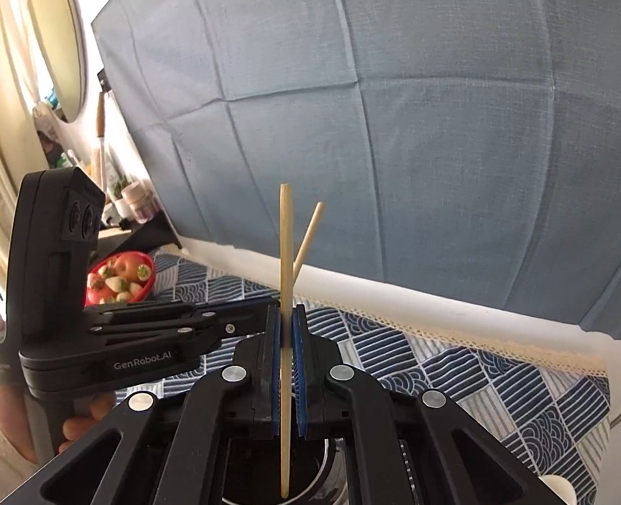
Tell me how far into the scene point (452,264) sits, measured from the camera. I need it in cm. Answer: 37.7
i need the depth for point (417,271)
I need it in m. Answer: 0.418
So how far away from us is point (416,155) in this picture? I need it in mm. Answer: 310
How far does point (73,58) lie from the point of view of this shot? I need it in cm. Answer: 49.1
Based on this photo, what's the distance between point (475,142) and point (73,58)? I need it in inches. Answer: 36.9
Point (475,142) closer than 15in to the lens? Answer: Yes
